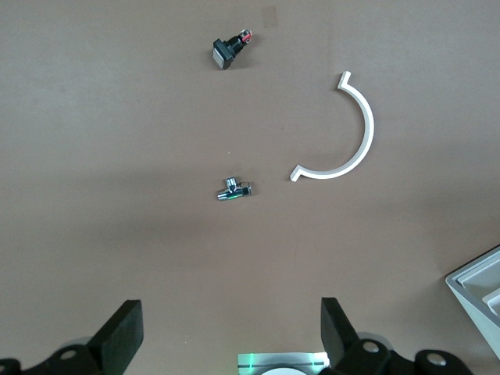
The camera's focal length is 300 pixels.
Measured from the camera, the small metal fitting seen at column 233, row 191 is 53cm away.
Only counting the approach direction, the black switch seen at column 228, row 48 is forward of the fingertip plane by 30cm.
The horizontal and vertical correction to target the small metal fitting seen at column 233, row 191 is 2cm to the left and 3cm up.
In this image, the black switch seen at column 228, row 48 sits on the gripper's left.
